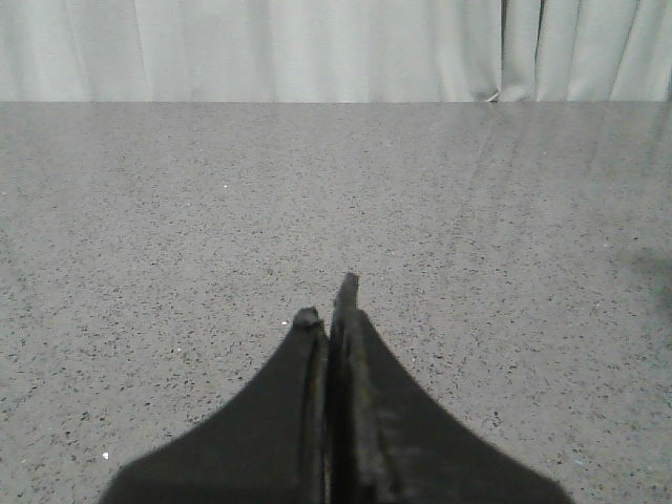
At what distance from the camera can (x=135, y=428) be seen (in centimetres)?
29.2

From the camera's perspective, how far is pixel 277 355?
98 millimetres

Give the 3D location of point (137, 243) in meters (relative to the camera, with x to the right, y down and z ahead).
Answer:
(-0.174, 0.013, 0.451)

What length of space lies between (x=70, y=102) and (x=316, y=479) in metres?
0.826

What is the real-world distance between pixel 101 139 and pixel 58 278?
0.294 metres

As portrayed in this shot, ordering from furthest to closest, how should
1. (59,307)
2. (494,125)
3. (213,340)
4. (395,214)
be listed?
1. (494,125)
2. (395,214)
3. (59,307)
4. (213,340)

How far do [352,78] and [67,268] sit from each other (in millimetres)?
502

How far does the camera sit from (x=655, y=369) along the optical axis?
0.335 metres

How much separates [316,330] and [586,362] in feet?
0.958

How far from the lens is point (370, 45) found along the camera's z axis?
75.1cm

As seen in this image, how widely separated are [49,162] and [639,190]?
650 mm

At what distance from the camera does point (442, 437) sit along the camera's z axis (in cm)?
7.1

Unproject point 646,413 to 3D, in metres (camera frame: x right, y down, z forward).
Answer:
(0.182, 0.109, 0.306)

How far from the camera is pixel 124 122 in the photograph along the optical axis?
27.50 inches

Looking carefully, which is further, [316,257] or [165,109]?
[165,109]

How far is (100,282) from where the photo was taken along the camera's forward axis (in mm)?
403

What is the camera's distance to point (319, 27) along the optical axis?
740mm

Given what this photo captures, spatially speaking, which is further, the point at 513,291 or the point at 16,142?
the point at 16,142

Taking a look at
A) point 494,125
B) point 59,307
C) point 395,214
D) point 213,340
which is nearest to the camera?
point 213,340

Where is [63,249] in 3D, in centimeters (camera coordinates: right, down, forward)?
(-23.3, 1.8, 44.2)

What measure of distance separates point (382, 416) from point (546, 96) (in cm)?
83.0

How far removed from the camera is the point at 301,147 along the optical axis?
25.16 inches

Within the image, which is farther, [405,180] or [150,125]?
[150,125]
